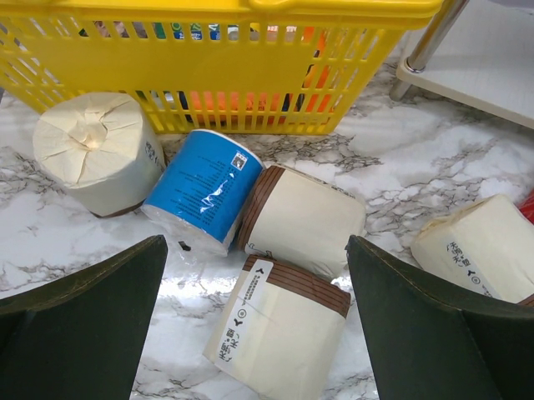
Give me the depth of the roll at (275, 337).
The depth of the roll at (275, 337) is 0.282m.
Tell me the gap between the fingertips and the yellow basket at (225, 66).
The gap from the gripper tips to the yellow basket is around 0.230m.
Sideways distance, fingertips to the roll at (275, 337)?
The side offset from the fingertips to the roll at (275, 337) works out to 0.012m right.
